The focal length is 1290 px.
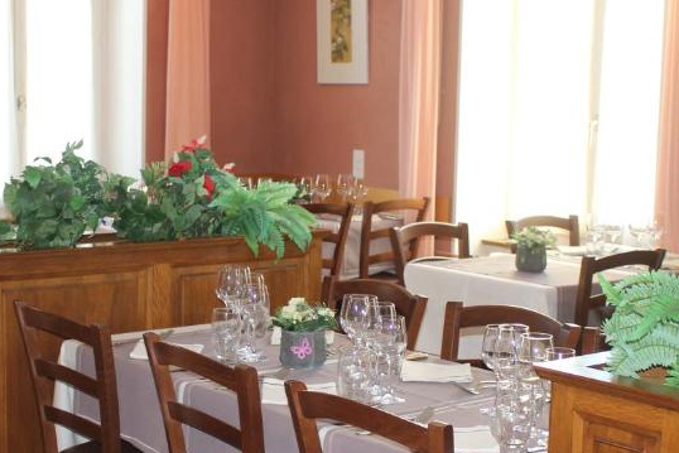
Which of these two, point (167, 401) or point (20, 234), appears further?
point (20, 234)

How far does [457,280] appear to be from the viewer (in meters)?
5.57

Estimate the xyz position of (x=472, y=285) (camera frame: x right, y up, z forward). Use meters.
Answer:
(0.56, -0.25, 5.51)

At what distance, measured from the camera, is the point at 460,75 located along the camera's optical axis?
7.35m

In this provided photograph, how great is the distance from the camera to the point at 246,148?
863 cm

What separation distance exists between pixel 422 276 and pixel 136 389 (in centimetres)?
230

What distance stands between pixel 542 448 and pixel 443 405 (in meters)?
0.41

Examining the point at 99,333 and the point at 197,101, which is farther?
the point at 197,101

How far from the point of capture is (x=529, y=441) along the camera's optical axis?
281cm

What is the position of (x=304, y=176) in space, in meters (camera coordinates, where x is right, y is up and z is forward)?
(-0.23, 0.33, 8.50)

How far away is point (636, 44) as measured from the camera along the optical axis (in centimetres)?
698

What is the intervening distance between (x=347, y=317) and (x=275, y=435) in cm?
41

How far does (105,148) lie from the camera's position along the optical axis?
838 centimetres

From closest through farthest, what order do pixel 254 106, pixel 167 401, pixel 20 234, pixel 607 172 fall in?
pixel 167 401
pixel 20 234
pixel 607 172
pixel 254 106

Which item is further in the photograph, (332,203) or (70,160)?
(332,203)

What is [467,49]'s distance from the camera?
733 cm

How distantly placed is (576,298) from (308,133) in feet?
11.4

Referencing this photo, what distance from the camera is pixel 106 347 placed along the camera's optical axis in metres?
3.35

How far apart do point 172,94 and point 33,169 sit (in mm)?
4046

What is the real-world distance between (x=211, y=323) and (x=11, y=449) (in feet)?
2.41

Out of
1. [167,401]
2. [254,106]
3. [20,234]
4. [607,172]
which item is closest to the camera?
[167,401]

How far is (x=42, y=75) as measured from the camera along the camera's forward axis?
8.04 metres

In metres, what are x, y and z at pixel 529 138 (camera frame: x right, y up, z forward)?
(1.11, 0.51, 7.60)
